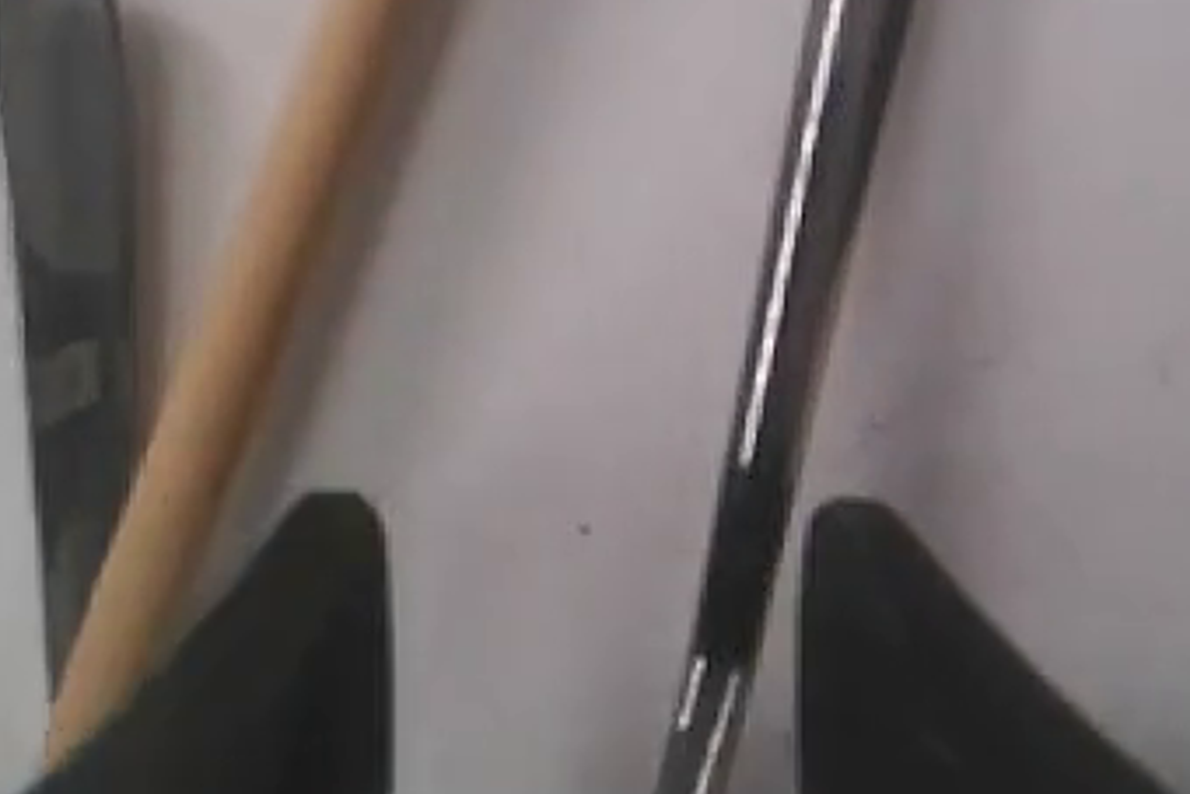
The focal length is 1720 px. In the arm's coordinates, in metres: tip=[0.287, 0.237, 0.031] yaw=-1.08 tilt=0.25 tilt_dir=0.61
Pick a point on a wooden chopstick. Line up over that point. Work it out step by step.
Wooden chopstick: at (348, 57)
Going straight down, the gripper lands at: (588, 630)
Gap right in the picture ≈ -0.021 m
Gap up in the picture ≈ 0.046 m
Picture right, in the arm's axes = (cos(yaw), sin(yaw)) = (cos(-1.08), sin(-1.08)) = (0.471, -0.882)
Picture up, in the arm's axes = (-sin(yaw), cos(yaw)) = (0.882, 0.471)
Move = gap right × picture right + gap up × picture up = -0.021 × (0.471, -0.882) + 0.046 × (0.882, 0.471) = (0.031, 0.040) m
New position = tip + move = (0.287, 0.237) + (0.031, 0.040) = (0.318, 0.277) m
Length of the move = √(0.031² + 0.040²) = 0.051 m
Lined up before the move (within 0.02 m)? 0.051 ≥ 0.02, so no
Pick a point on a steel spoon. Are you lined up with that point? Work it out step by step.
Steel spoon: at (827, 162)
Going straight down, the gripper lands at: (588, 630)
Gap right in the picture ≈ 0.018 m
Gap up in the picture ≈ 0.039 m
Picture right, in the arm's axes = (cos(yaw), sin(yaw)) = (cos(-1.08), sin(-1.08)) = (0.471, -0.882)
Picture up, in the arm's axes = (-sin(yaw), cos(yaw)) = (0.882, 0.471)
Move = gap right × picture right + gap up × picture up = 0.018 × (0.471, -0.882) + 0.039 × (0.882, 0.471) = (0.043, 0.002) m
New position = tip + move = (0.287, 0.237) + (0.043, 0.002) = (0.330, 0.239) m
Length of the move = √(0.043² + 0.002²) = 0.043 m
Lined up (within 0.02 m)? 0.043 ≥ 0.02, so no
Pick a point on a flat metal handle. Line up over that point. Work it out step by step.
Flat metal handle: at (61, 267)
Going straight down, the gripper lands at: (588, 630)
Gap right in the picture ≈ -0.044 m
Gap up in the picture ≈ 0.029 m
Picture right, in the arm's axes = (cos(yaw), sin(yaw)) = (cos(-1.08), sin(-1.08)) = (0.471, -0.882)
Picture up, in the arm's axes = (-sin(yaw), cos(yaw)) = (0.882, 0.471)
Move = gap right × picture right + gap up × picture up = -0.044 × (0.471, -0.882) + 0.029 × (0.882, 0.471) = (0.005, 0.052) m
New position = tip + move = (0.287, 0.237) + (0.005, 0.052) = (0.292, 0.289) m
Length of the move = √(0.005² + 0.052²) = 0.052 m
Lined up before the move (within 0.02 m)? 0.052 ≥ 0.02, so no
